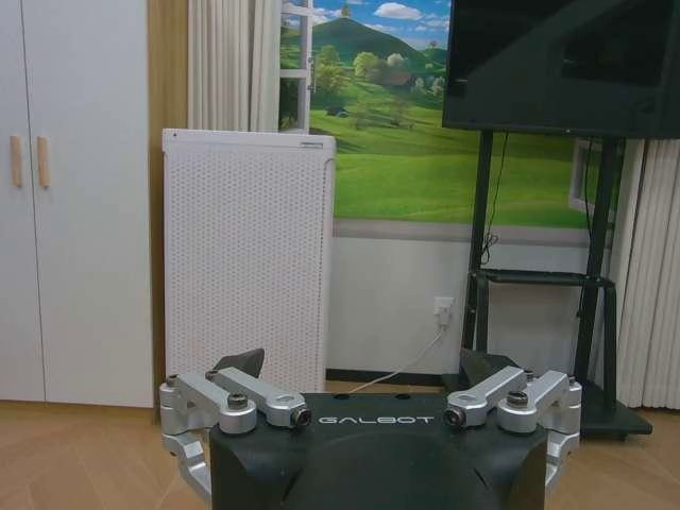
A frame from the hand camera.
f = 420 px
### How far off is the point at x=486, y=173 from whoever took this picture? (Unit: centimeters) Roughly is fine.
Approx. 171 centimeters

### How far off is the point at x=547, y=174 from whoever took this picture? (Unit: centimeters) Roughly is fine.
Approx. 184 centimeters

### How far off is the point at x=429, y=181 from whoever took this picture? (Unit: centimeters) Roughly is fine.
Approx. 186 centimeters

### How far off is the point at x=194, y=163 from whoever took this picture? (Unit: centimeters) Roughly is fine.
Approx. 136 centimeters

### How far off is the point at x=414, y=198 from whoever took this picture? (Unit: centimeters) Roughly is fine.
Approx. 188 centimeters

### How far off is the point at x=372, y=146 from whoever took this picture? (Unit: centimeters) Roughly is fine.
Approx. 185 centimeters

